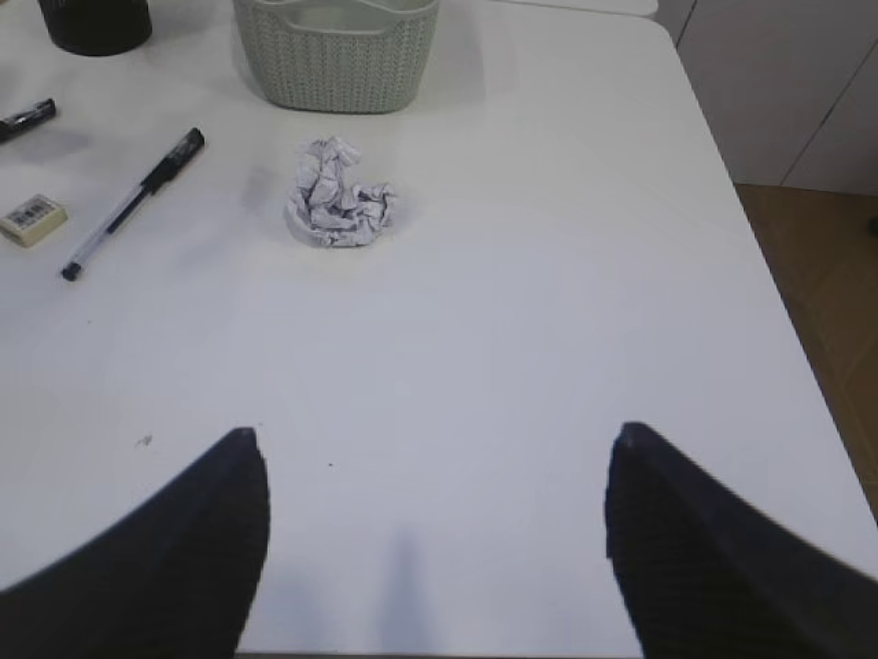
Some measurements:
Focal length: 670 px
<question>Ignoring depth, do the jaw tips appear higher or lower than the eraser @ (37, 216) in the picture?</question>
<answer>Lower</answer>
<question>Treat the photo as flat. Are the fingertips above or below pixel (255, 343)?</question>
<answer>Below</answer>
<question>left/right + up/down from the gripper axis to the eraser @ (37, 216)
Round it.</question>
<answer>Left: 24 centimetres, down: 5 centimetres</answer>
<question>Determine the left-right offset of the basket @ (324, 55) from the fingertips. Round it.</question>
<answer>Left: 7 centimetres</answer>
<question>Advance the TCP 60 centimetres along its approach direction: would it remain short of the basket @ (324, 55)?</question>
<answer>No</answer>
